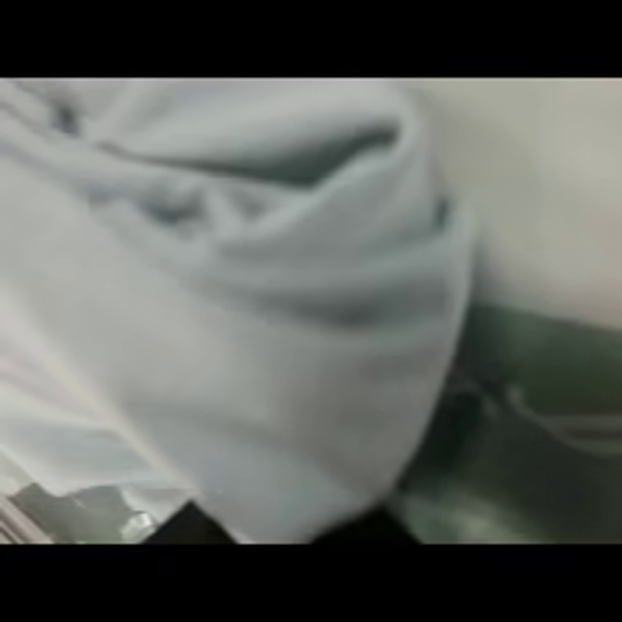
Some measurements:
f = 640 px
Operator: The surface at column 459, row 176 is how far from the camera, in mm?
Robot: 100
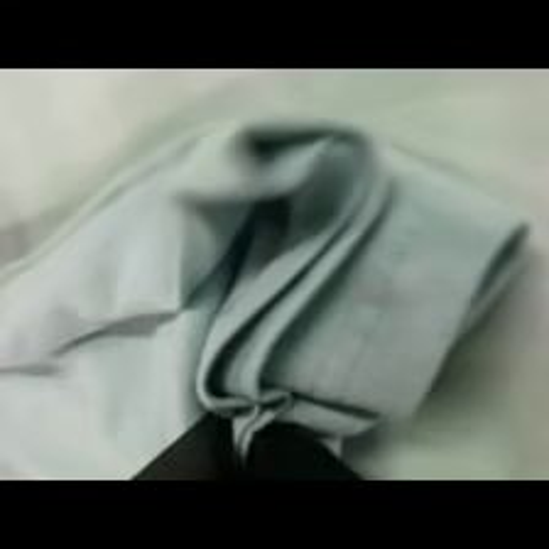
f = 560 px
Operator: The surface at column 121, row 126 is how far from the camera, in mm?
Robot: 211
